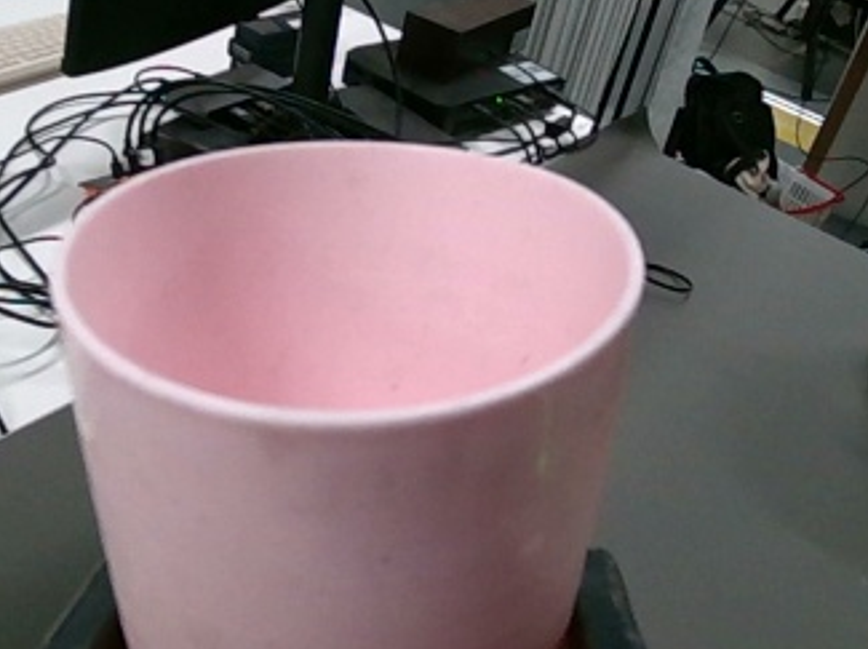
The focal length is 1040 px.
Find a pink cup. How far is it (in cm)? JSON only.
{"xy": [348, 351], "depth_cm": 15.9}
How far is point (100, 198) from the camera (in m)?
0.13
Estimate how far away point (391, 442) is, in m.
0.09
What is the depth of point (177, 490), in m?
0.10
